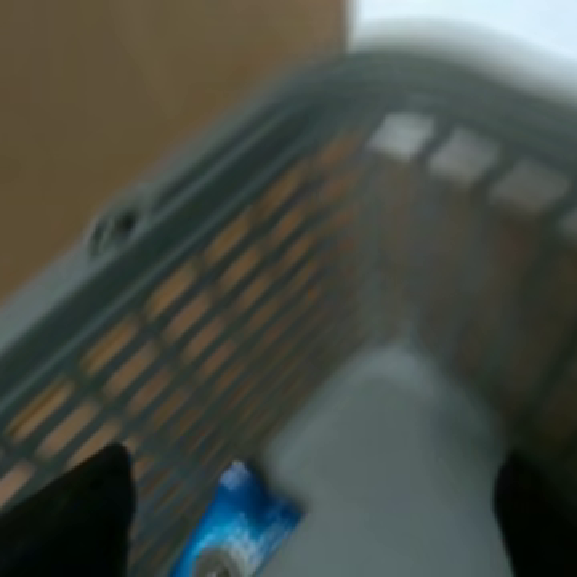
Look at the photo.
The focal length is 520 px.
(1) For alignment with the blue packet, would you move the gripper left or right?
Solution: Left.
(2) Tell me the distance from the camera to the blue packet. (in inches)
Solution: About 13.2 in.
